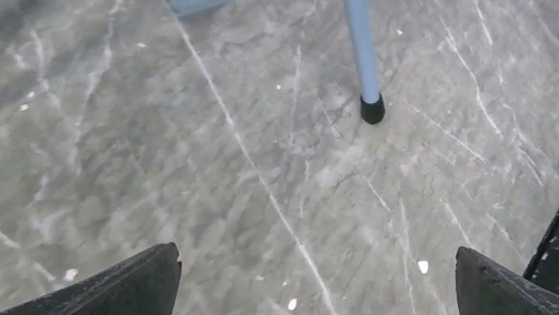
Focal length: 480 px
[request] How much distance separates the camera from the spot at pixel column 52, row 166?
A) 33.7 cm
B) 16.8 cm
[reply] A)
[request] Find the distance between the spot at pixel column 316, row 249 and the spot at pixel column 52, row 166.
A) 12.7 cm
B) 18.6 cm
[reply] B)
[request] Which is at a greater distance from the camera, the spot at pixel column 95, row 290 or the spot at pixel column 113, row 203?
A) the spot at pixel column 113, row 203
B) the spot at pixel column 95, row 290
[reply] A)
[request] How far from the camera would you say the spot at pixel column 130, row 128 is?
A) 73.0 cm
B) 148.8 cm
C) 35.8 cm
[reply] C)
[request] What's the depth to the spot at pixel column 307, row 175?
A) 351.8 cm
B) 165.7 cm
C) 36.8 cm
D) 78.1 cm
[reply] C)
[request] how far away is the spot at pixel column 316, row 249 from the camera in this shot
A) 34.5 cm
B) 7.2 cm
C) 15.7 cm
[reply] A)
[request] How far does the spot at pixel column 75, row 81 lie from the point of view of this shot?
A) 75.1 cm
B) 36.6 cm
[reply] B)
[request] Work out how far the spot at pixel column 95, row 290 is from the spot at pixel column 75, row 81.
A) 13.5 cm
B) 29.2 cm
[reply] B)
